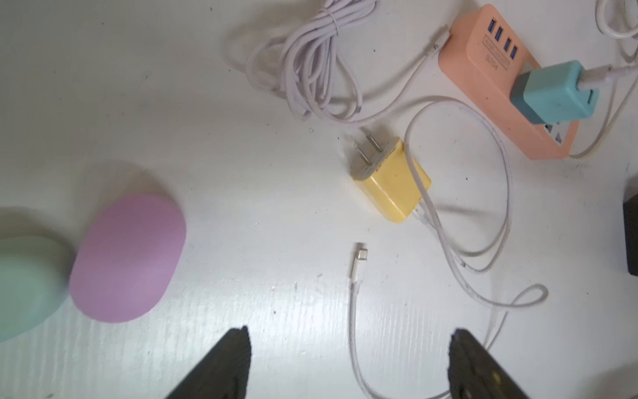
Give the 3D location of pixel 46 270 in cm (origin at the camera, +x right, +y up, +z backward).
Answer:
(-12.0, -2.9, -14.6)

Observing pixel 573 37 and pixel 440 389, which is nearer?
pixel 440 389

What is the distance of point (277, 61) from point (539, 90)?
194mm

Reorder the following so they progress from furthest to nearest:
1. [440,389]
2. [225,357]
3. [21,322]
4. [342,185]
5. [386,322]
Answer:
[440,389] → [386,322] → [342,185] → [21,322] → [225,357]

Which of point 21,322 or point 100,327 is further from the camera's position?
point 100,327

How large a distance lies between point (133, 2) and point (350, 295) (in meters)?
0.217

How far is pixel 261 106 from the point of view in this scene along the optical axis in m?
0.188

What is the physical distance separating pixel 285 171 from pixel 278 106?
0.130 ft

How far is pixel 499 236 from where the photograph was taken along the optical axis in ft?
0.909

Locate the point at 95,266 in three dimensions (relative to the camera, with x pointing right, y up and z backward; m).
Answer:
(-0.102, -0.028, -0.150)

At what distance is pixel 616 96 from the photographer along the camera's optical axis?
1.073 feet

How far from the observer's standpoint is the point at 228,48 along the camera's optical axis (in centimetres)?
17.8

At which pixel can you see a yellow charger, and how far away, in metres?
(392, 182), 0.197 metres

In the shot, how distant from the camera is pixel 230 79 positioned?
7.12 inches

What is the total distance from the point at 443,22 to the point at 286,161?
0.573 feet

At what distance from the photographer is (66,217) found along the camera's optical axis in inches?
6.46

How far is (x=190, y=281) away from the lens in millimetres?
187

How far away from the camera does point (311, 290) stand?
21.4cm
